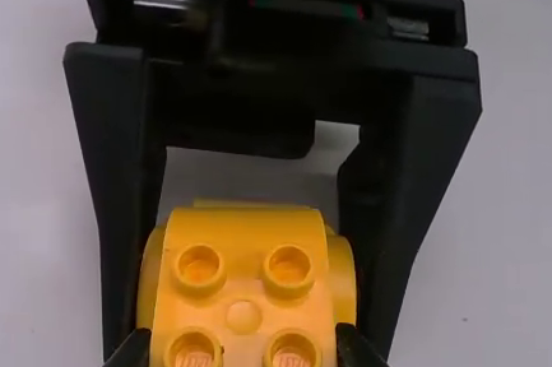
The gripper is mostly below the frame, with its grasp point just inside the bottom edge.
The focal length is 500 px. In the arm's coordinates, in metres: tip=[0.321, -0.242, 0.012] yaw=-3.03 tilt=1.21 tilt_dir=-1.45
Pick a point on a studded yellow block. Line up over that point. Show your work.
Studded yellow block: at (244, 317)
Spot straight below the gripper: (248, 354)
Error right in the picture ≈ -0.001 m
Error up in the picture ≈ 0.001 m
Picture right, in the arm's axes = (cos(yaw), sin(yaw)) = (cos(-3.03), sin(-3.03)) = (-0.994, -0.111)
Picture up, in the arm's axes = (-sin(yaw), cos(yaw)) = (0.111, -0.994)
Move = error right * picture right + error up * picture up = -0.001 * (-0.994, -0.111) + 0.001 * (0.111, -0.994) = (0.001, -0.001) m
New position = tip + move = (0.321, -0.242) + (0.001, -0.001) = (0.322, -0.243) m
Distance to move = sqrt(0.001^2 + (-0.001)^2) = 0.001 m
Already lined up (within 0.02 m)? 0.001 < 0.02, so yes
